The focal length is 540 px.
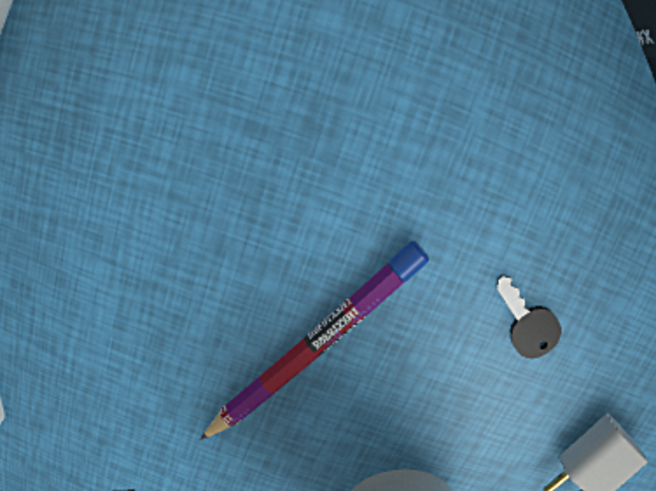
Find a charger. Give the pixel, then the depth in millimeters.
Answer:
(599, 462), 213 millimeters

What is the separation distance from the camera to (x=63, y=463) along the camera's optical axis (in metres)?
0.247

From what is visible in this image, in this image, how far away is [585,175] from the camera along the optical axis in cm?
19.7

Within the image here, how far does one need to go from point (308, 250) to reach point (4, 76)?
14.8 cm

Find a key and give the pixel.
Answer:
[529, 322]

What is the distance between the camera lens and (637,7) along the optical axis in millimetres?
168

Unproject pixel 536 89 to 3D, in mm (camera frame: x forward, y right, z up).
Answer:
(188, 79, 58)

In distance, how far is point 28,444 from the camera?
0.804 feet

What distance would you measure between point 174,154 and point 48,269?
0.080 m

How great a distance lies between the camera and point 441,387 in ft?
0.738

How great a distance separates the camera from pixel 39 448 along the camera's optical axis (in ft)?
0.804

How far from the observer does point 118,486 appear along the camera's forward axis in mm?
250

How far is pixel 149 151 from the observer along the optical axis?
19.9 centimetres

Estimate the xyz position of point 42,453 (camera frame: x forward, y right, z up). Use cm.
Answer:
(24.6, -15.1, -11.3)

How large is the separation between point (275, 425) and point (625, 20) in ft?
0.745

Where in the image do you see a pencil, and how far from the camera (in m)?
[322,336], 0.209 m
